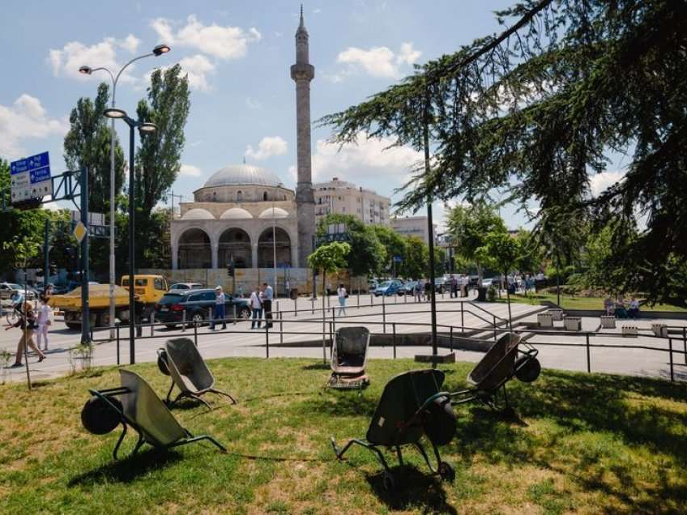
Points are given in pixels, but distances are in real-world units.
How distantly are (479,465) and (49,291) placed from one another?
33725mm

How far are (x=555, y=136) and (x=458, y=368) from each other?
4479mm

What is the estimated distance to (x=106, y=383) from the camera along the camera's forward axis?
331 inches

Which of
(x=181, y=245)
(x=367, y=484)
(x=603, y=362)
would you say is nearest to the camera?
(x=367, y=484)

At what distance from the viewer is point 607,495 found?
3.95m

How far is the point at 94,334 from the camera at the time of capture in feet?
57.0

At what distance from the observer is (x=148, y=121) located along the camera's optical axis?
43843 mm

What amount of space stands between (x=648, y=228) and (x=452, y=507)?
235 inches

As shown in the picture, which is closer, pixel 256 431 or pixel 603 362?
pixel 256 431

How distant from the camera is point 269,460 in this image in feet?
15.4

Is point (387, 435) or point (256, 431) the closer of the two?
point (387, 435)

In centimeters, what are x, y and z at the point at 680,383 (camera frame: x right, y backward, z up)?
(566, -847, -212)

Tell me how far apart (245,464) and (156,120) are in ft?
150

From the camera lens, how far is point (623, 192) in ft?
24.2

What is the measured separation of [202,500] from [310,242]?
5357 cm

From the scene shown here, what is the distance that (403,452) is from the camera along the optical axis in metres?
4.83

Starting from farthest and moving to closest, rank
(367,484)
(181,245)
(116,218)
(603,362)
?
(181,245) > (116,218) > (603,362) > (367,484)

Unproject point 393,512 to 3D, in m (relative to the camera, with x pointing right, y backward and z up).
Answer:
(0.37, -3.70, -1.87)

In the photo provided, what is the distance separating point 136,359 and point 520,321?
647 inches

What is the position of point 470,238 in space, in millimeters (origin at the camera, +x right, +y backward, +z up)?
(9046, -35969, 1358)

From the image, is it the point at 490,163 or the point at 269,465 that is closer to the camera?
the point at 269,465

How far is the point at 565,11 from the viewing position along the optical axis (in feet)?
22.5

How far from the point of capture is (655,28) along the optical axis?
6313 mm
